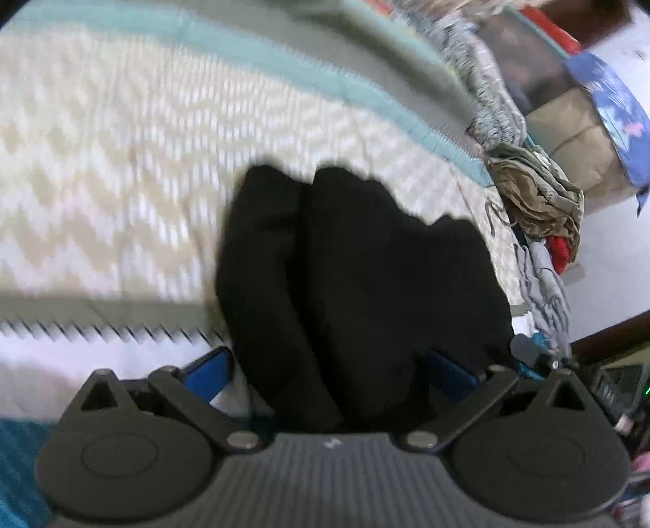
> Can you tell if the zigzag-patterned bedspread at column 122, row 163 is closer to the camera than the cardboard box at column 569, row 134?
yes
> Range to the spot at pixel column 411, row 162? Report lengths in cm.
The spot at pixel column 411, row 162 sits about 34.7 centimetres away.
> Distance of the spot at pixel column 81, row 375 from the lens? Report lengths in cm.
I'd say 8.7 centimetres.
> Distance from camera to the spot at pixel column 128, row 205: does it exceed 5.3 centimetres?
yes
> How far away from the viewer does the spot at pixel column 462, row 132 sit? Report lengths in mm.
Depth: 624 millimetres.
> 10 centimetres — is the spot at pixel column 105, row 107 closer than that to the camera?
no
